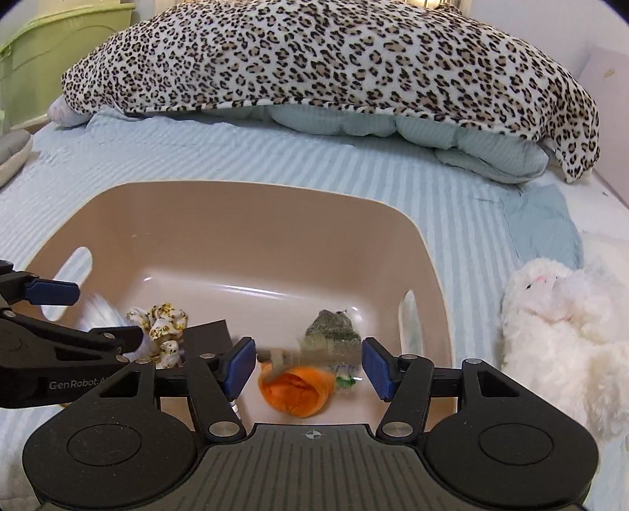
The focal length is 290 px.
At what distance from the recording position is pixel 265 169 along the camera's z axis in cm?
48.1

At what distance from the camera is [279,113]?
1.918ft

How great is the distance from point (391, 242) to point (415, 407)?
0.574 feet

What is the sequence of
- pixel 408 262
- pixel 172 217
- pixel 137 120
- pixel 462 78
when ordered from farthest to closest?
1. pixel 137 120
2. pixel 462 78
3. pixel 172 217
4. pixel 408 262

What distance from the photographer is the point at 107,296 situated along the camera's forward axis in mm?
249

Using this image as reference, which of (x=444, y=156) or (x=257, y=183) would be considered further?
(x=444, y=156)

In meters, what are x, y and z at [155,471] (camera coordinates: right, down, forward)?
(-0.029, 0.036, 0.040)

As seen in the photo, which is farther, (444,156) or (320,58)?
(444,156)

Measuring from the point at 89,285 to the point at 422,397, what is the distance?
287 millimetres

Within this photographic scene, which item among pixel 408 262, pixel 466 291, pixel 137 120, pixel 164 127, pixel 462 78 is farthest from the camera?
pixel 137 120

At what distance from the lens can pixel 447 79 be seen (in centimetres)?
42.5

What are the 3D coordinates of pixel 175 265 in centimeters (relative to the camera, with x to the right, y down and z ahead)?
(-14.6, -1.2, 28.9)

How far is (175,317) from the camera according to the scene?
9.87 inches

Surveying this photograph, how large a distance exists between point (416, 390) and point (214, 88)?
2.326ft

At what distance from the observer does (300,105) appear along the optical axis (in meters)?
0.549

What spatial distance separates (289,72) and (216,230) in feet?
1.456

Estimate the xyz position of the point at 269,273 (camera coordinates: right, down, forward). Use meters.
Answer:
(-0.042, -0.003, 0.284)

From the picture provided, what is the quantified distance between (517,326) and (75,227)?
0.405 m

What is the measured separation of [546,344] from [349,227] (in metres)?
0.198

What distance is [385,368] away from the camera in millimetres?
101

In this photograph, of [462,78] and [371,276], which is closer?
[371,276]

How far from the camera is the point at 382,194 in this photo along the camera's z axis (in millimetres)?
448

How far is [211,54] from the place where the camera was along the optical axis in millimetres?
490
